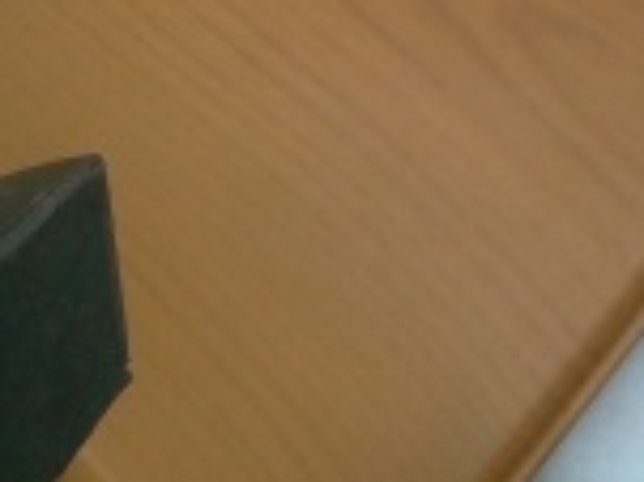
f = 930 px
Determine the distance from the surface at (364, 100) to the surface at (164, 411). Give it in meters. 0.079m
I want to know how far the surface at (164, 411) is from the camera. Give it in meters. 0.196m
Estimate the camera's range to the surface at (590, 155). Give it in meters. 0.197m
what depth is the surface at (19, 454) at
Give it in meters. 0.080m
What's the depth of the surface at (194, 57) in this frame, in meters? 0.230m
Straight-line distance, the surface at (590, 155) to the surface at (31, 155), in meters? 0.129m
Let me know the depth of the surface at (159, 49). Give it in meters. 0.233m
